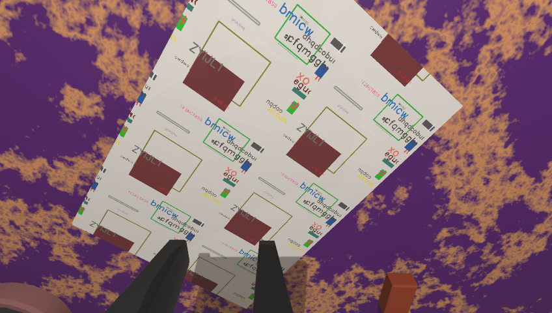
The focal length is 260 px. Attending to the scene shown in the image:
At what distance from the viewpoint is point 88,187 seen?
213 millimetres

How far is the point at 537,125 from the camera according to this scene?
0.622ft

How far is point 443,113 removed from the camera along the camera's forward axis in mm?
152

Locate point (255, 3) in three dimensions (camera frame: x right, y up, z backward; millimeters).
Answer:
(-10, 75, -129)

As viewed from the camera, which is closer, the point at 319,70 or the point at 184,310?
the point at 319,70

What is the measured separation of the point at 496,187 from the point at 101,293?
0.379 meters

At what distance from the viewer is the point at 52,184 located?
21.2cm

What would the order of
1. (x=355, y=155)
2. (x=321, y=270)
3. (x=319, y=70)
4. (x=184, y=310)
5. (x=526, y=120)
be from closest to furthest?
1. (x=319, y=70)
2. (x=355, y=155)
3. (x=526, y=120)
4. (x=321, y=270)
5. (x=184, y=310)

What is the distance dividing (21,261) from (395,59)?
0.357m

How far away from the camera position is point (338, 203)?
0.179 meters

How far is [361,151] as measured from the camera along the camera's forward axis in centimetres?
16.3

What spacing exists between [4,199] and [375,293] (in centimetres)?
34.7

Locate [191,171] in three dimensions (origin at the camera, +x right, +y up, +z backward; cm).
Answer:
(-5.5, -1.0, -16.9)

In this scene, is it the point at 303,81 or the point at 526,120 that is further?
the point at 526,120

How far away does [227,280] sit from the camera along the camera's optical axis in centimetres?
21.1

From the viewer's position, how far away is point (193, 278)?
210 millimetres

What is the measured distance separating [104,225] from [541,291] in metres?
0.408

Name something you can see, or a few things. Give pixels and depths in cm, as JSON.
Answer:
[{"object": "book", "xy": [260, 135], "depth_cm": 15.8}, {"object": "block", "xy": [398, 293], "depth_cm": 24.2}]
